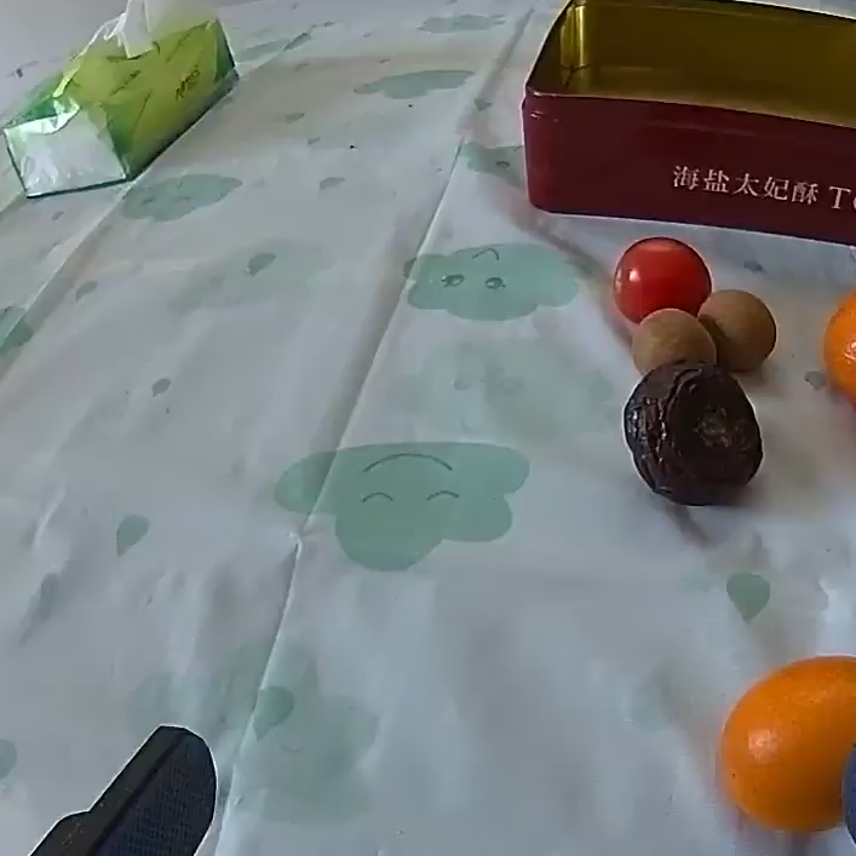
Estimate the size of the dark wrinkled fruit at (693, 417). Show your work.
True size ~ 3.6 cm
Edges: (693, 363), (693, 504)
Size in the image = 504 - 363 = 141 px
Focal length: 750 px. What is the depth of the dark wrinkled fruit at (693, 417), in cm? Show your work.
Distance = focal length * true size / size in the image = 750 * 3.6 / 141 = 19.1 cm
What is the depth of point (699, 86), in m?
0.365
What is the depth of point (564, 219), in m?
0.279
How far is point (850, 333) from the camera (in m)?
0.199
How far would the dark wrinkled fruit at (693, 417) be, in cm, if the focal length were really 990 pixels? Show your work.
Distance = focal length * true size / size in the image = 990 * 3.6 / 141 = 25.3 cm
